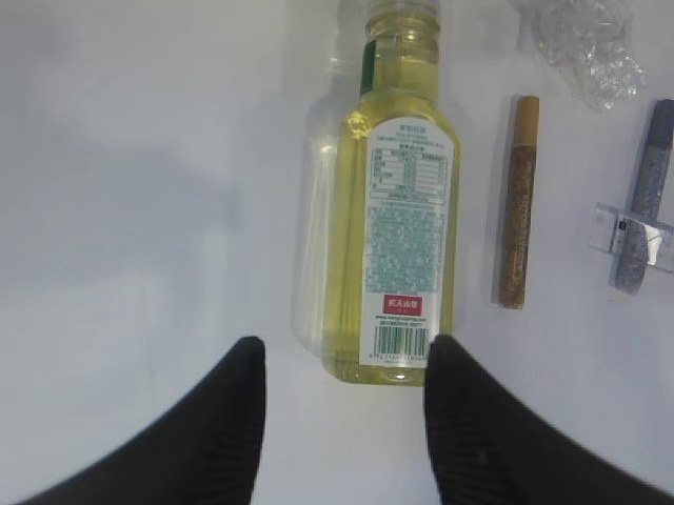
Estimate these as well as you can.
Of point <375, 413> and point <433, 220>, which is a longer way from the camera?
point <375, 413>
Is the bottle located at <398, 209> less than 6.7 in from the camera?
No
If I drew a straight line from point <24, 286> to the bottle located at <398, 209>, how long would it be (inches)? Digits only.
7.5
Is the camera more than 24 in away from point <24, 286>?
No
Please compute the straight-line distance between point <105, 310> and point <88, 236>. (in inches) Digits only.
1.6
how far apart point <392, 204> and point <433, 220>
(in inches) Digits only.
0.8
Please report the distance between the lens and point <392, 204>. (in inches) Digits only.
9.5
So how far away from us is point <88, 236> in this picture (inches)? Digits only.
10.7
